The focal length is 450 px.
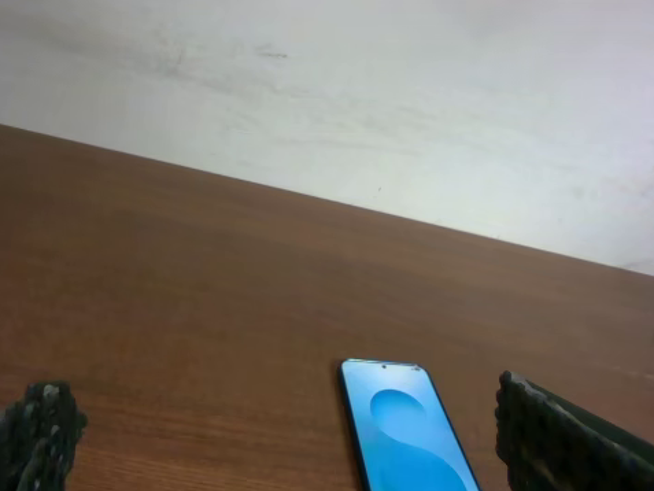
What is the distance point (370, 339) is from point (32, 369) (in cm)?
26.3

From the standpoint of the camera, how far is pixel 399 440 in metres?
0.306

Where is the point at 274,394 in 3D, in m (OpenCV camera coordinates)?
(-0.038, 0.107, 0.318)

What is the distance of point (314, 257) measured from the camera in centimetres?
49.7

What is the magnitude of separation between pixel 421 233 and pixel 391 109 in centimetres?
17.3

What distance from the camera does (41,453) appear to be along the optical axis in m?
0.078

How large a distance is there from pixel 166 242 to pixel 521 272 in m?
0.450

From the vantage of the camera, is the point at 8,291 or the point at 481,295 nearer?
the point at 8,291

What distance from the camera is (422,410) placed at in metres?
0.333

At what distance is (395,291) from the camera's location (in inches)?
18.89

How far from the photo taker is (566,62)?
56.3 centimetres

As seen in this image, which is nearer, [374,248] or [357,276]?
[357,276]

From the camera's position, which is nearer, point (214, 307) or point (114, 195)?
point (214, 307)

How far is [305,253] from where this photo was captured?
1.632ft

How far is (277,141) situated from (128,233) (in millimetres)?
247

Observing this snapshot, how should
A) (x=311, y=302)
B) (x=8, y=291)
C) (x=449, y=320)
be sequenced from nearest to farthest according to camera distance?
1. (x=8, y=291)
2. (x=311, y=302)
3. (x=449, y=320)

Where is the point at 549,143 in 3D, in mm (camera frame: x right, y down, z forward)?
(293, -135, 612)

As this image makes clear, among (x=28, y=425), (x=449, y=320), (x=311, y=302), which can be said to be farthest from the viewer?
(x=449, y=320)

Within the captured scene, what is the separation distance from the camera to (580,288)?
61.1cm

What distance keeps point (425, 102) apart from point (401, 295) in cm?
26.2

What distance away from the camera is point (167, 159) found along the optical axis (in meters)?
0.609

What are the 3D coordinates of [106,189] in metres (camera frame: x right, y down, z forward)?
(-0.258, -0.065, 0.501)

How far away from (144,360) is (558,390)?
1.161 ft
